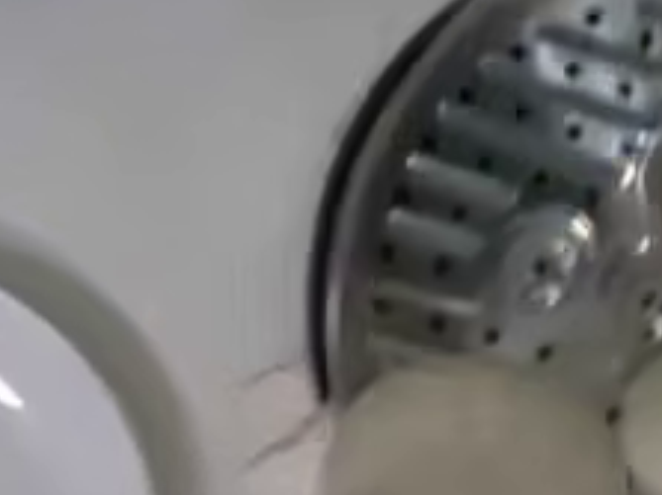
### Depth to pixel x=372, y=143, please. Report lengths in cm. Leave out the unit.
37.6

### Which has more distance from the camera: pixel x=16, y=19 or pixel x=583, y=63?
pixel x=16, y=19

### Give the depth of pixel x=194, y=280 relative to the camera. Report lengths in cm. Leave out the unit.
52.9

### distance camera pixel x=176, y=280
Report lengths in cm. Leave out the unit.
52.8

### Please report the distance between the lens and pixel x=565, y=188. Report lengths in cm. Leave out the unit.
40.1

